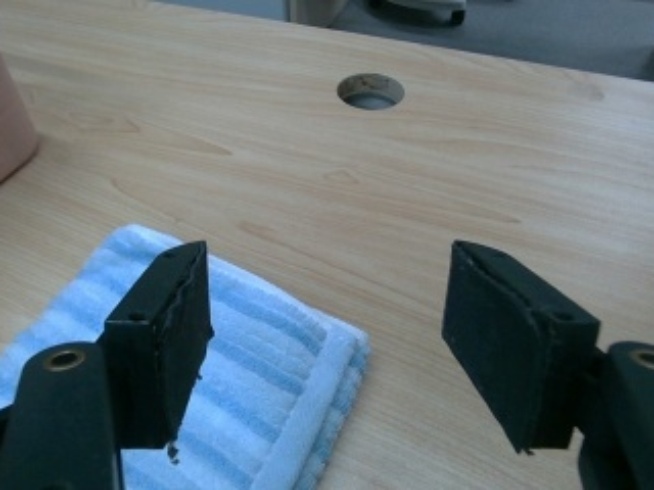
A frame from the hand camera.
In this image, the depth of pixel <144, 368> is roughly 6.8 centimetres.
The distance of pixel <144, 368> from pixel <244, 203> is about 19.1 centimetres.
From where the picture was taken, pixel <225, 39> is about 38.2 centimetres away.
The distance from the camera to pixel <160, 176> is 26.6 centimetres.
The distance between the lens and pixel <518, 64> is 36.0 centimetres.
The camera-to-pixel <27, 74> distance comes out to 34.1 centimetres.
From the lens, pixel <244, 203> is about 25.3 centimetres away.
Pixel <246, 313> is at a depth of 17.8 centimetres.
